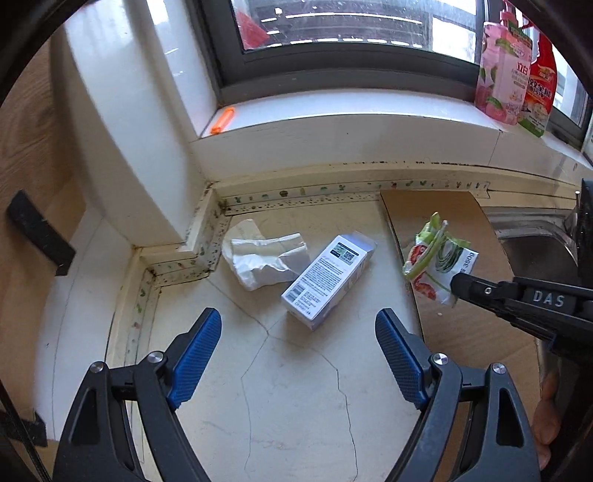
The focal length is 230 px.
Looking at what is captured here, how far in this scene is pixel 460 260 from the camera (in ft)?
0.500

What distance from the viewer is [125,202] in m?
0.184

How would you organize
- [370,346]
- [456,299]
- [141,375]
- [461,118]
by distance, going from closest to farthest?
[141,375], [456,299], [370,346], [461,118]

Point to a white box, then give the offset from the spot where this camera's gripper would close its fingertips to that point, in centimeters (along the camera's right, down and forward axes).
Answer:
(328, 274), offset (3.0, -1.4, 7.3)

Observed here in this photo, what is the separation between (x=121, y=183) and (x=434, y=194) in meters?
0.380

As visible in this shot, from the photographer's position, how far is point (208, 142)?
0.246m

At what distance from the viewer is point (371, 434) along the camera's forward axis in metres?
0.145

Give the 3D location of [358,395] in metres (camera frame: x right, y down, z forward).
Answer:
(0.056, 0.128, 0.169)

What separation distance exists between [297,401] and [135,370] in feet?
0.512

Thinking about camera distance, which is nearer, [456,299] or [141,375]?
[141,375]

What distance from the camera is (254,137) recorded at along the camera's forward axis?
247mm

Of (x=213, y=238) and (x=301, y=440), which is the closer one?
(x=301, y=440)

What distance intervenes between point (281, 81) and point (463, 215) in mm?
325

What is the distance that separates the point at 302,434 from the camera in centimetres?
15.5

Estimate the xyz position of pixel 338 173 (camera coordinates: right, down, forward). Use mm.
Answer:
(56, -100, 281)

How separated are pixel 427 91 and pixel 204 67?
1.162 feet

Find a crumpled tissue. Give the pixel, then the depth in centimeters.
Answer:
(265, 255), 23.0 centimeters

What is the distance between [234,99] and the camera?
0.292 m

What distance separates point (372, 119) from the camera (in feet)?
0.742
